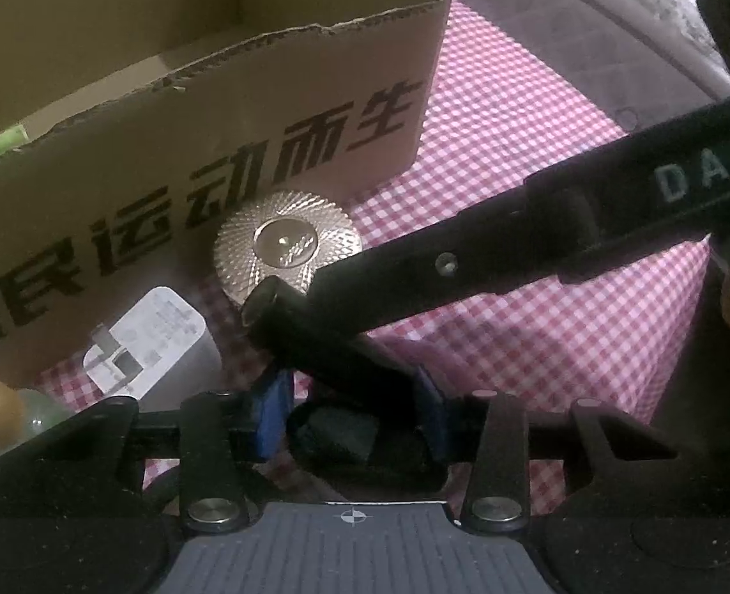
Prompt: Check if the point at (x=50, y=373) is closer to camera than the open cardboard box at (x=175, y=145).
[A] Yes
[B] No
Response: [B] No

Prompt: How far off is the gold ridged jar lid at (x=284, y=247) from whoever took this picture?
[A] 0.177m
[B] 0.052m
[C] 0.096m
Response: [A] 0.177m

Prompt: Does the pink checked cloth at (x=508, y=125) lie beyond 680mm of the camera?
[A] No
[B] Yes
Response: [A] No

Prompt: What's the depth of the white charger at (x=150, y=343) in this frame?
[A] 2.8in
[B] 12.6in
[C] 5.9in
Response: [C] 5.9in

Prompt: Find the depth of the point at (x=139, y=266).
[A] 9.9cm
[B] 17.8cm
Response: [B] 17.8cm

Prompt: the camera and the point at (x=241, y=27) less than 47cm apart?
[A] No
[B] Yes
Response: [B] Yes

